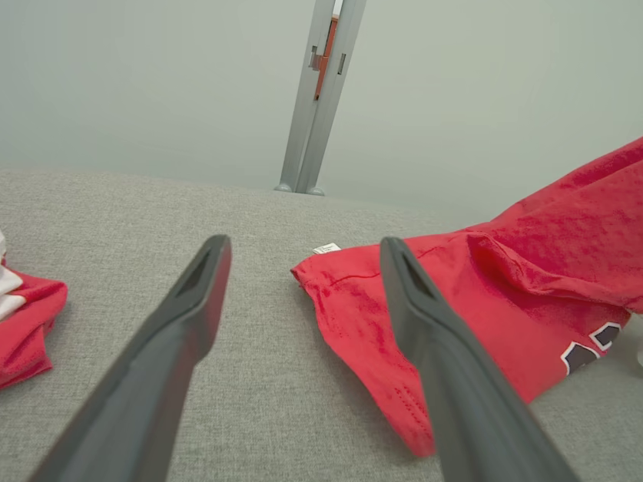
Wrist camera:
What is the Euclidean distance between the pale wall seen at (31, 64) and the point at (98, 302)?
A) 113.1cm
B) 12.6cm
C) 26.2cm
D) 54.4cm
D) 54.4cm
Quick one: depth of the point at (82, 360)?
A) 19.5cm
B) 10.6cm
C) 5.8cm
A) 19.5cm
What distance is the pale wall seen at (31, 64) from the camera at?
A) 29.6cm
B) 53.6cm
C) 16.3cm
B) 53.6cm
Is the point at (326, 461) in front of the point at (498, 16), as seen from the camera?
A) Yes
B) No
A) Yes
Depth check: which is nearer the camera, the point at (98, 302) or the point at (611, 256)?
A) the point at (98, 302)
B) the point at (611, 256)
A) the point at (98, 302)
